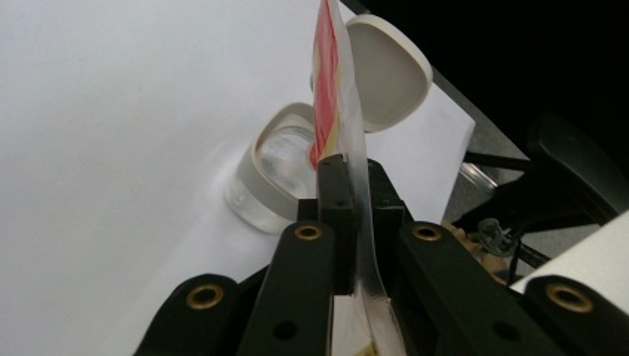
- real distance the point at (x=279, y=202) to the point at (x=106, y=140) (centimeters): 16.7
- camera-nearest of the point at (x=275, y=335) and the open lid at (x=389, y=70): point at (x=275, y=335)
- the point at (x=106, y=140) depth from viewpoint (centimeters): 27.1
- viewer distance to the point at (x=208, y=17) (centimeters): 35.3
